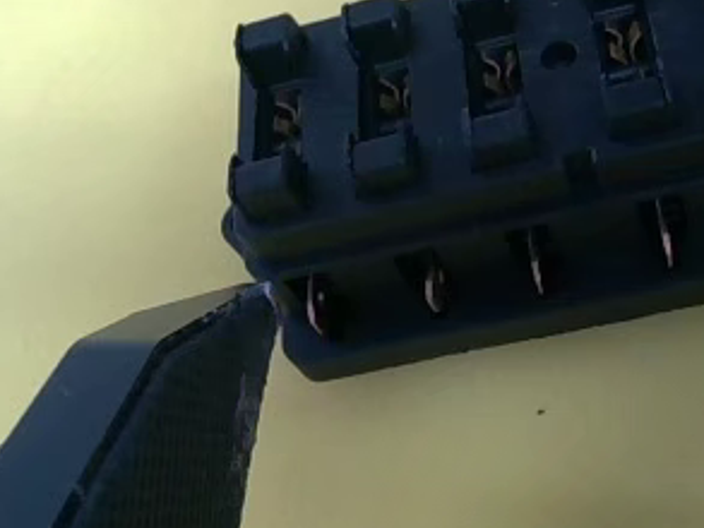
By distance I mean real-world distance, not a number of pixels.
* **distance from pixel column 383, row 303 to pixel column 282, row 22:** 4.3 centimetres
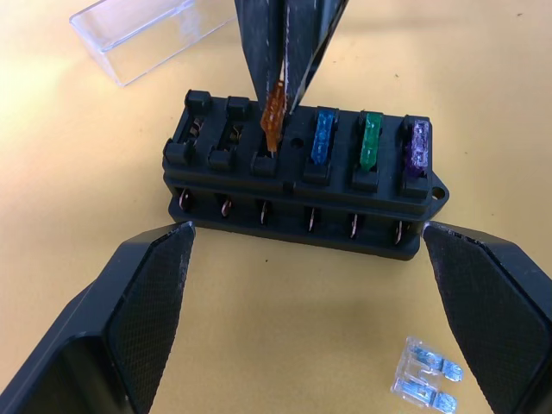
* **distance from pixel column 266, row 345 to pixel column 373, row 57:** 14.8 centimetres
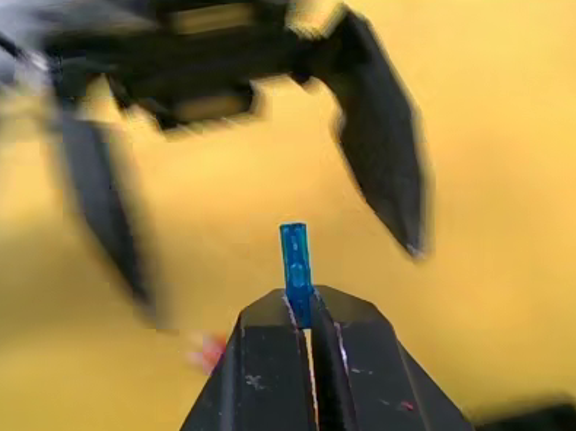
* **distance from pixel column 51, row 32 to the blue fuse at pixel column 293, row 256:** 9.2 centimetres
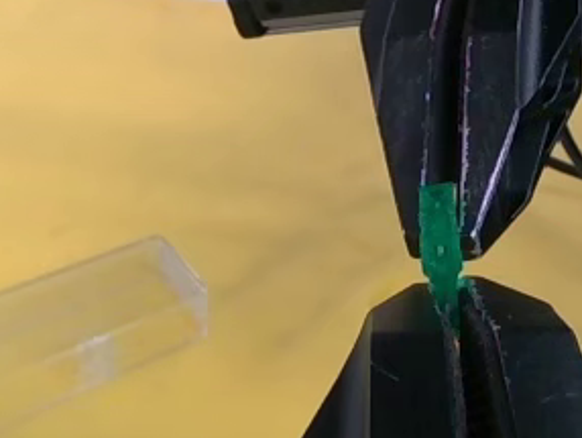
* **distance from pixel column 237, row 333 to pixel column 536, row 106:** 19.7 centimetres
